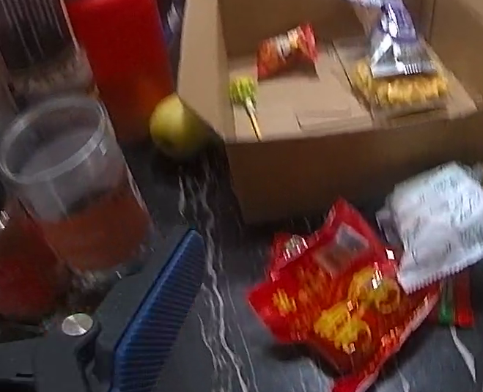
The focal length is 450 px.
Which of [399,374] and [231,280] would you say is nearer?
[399,374]

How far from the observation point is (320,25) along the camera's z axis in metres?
0.465

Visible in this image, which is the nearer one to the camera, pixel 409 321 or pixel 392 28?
pixel 409 321

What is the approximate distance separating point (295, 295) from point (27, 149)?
0.201 meters

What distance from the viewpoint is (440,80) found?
0.375m

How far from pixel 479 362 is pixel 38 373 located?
10.08 inches

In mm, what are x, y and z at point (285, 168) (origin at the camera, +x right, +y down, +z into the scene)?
(29, -18, 296)

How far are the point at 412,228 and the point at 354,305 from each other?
0.189 feet

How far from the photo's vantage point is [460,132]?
280mm

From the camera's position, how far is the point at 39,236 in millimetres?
297

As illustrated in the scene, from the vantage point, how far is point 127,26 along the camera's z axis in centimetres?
33.7

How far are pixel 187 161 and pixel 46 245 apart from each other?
151 mm

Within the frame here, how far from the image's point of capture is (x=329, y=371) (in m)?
0.260

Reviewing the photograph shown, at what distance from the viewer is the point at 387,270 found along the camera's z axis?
25.4 cm

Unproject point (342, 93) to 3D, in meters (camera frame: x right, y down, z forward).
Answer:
(0.097, -0.099, 0.421)

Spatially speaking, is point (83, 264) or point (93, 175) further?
point (83, 264)

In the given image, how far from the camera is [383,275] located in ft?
0.828
